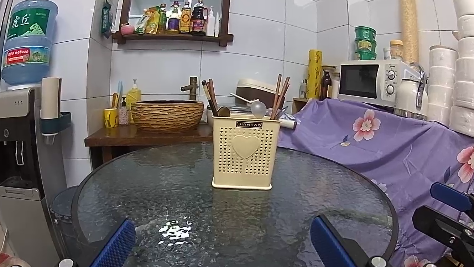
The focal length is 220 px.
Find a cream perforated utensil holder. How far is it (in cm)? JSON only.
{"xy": [244, 153], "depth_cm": 45.9}
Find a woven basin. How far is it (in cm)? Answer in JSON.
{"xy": [168, 114], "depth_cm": 96.7}
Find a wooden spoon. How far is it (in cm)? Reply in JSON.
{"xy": [224, 110], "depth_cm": 47.4}
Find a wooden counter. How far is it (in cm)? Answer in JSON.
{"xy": [138, 134], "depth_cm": 98.8}
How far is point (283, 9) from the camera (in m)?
1.338
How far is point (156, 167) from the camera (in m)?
0.594
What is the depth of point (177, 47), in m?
1.274
